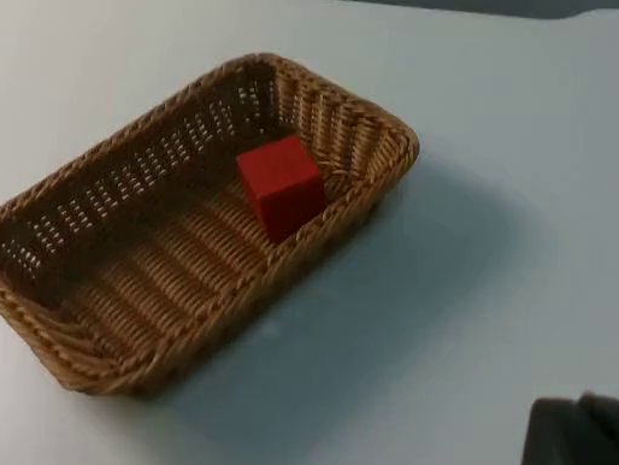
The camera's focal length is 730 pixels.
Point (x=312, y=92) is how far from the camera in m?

The camera is 0.574 metres from point (x=312, y=92).

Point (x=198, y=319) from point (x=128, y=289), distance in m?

0.110 metres or so.

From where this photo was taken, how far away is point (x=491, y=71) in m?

It's about 0.666 metres away.

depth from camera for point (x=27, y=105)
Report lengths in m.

Looks like 0.695 metres.

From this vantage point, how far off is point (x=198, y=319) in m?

Estimated at 0.435 metres.

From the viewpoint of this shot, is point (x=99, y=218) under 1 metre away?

Yep

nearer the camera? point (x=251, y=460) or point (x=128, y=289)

Point (x=251, y=460) is nearer the lens.

